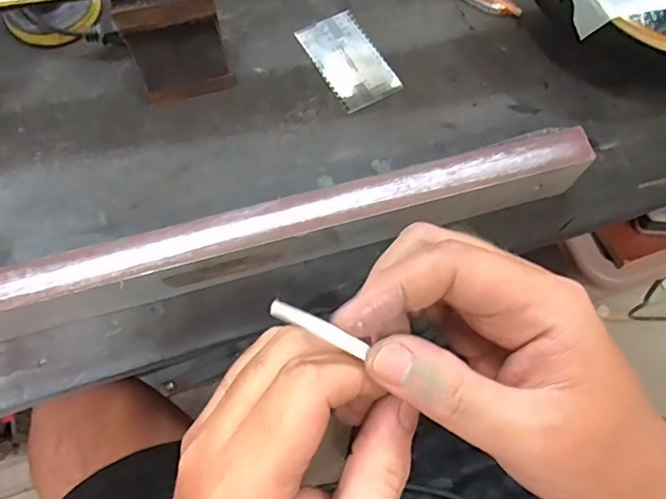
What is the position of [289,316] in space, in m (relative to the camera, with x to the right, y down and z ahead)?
(-0.015, 0.023, 0.190)

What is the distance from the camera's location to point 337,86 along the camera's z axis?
17.19 inches

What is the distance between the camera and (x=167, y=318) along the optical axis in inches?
14.49

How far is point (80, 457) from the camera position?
19.93 inches

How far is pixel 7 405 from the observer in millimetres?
347

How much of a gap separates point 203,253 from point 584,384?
21.6cm

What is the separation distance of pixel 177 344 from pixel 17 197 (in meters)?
0.160

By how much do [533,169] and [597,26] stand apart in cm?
9.9

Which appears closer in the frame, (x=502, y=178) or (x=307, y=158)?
(x=502, y=178)

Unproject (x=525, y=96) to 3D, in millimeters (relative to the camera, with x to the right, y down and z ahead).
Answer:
(151, -120, 436)

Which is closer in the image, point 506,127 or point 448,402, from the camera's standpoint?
point 448,402

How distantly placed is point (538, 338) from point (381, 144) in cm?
24.4

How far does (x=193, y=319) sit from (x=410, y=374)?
20.8 centimetres

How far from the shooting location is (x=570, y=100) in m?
0.434

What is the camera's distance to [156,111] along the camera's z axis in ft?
1.373

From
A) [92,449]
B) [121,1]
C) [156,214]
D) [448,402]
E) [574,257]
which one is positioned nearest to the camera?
[448,402]

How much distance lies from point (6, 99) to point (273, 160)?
0.208m

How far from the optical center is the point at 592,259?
0.778m

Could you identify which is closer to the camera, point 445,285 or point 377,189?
point 445,285

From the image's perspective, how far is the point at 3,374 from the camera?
34.9 centimetres

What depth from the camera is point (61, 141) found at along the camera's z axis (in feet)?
1.346

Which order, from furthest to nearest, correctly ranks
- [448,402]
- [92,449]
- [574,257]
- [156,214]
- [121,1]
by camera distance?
[574,257]
[92,449]
[156,214]
[121,1]
[448,402]

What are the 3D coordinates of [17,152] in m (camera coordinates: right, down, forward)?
(-0.229, -0.070, 0.406)
